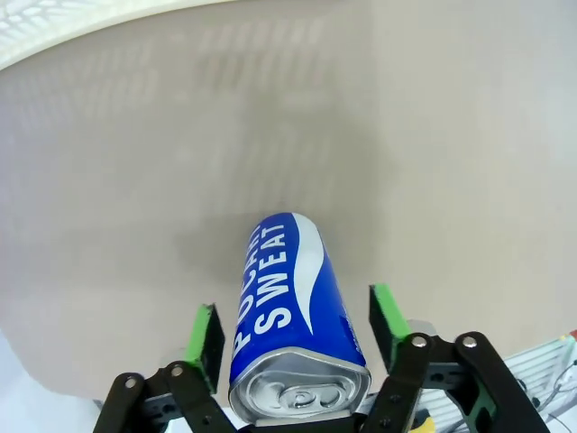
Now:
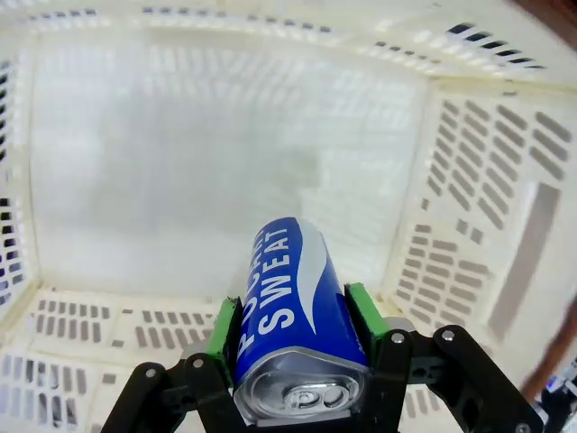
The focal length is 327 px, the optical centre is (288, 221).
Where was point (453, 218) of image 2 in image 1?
out of view
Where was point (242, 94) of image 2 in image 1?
out of view
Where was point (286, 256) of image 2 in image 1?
moved
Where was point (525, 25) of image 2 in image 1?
out of view
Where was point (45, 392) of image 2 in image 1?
out of view
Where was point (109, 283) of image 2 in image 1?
out of view
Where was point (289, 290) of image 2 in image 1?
moved
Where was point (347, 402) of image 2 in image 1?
moved
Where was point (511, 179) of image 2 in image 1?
out of view
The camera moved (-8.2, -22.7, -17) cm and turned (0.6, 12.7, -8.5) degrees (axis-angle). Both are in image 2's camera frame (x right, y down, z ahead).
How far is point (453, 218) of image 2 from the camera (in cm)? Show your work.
Match in image 1: out of view, so can't triangulate
Estimated depth ~ 24.0 cm
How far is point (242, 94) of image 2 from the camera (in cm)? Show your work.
Match in image 1: out of view, so can't triangulate
Estimated depth ~ 24.0 cm
